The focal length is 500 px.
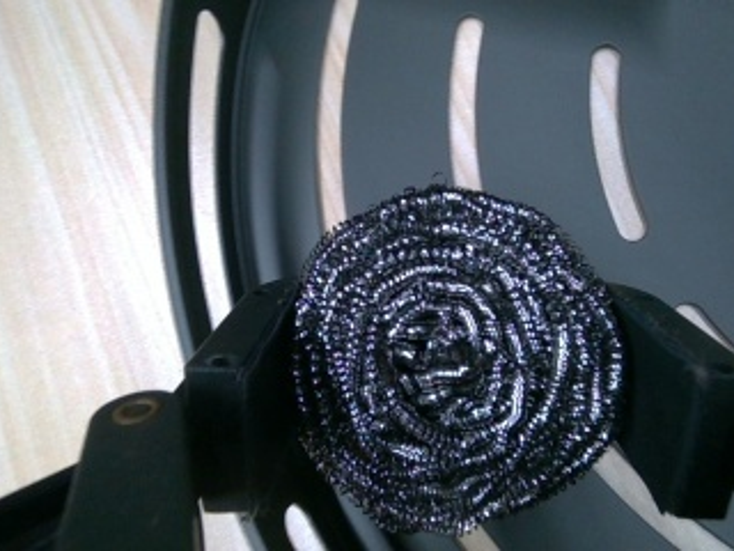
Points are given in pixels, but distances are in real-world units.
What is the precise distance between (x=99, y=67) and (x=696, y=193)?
190 mm

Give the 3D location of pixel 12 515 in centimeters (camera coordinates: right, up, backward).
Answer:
(-4.4, -3.0, -6.5)

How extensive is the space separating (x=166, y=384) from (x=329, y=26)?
0.396 feet

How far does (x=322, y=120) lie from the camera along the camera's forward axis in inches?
6.02

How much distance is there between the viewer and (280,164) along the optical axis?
15.3 cm

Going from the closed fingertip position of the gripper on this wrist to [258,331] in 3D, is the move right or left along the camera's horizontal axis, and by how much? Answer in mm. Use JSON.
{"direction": "left", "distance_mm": 32}

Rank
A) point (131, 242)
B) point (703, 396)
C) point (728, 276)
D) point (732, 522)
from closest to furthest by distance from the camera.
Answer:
1. point (703, 396)
2. point (732, 522)
3. point (728, 276)
4. point (131, 242)

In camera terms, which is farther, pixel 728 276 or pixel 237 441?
pixel 728 276

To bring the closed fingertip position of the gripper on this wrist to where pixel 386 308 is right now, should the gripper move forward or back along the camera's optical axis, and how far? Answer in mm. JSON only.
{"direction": "back", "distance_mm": 31}

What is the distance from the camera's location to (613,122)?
13.6 centimetres

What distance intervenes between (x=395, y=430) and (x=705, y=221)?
0.350 feet

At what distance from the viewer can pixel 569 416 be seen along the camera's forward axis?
0.077 metres

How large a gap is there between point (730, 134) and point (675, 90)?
0.019 m

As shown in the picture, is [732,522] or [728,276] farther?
[728,276]

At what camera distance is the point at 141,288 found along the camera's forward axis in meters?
0.159

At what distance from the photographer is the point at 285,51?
158 mm

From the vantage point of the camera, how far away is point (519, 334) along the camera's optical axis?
77 millimetres

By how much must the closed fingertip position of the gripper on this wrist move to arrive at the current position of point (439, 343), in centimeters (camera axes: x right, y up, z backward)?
(-0.4, -0.4, 3.3)

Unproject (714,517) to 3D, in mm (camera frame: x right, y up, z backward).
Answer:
(50, -35, -68)

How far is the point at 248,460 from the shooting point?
0.071 meters

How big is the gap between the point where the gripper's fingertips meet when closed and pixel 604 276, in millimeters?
53

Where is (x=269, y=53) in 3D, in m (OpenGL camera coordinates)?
(-0.030, 0.070, -0.158)

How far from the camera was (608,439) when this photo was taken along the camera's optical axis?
3.08 inches

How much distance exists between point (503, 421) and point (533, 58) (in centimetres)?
11.2

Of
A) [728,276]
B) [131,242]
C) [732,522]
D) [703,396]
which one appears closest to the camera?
[703,396]

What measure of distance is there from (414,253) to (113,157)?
0.426 feet
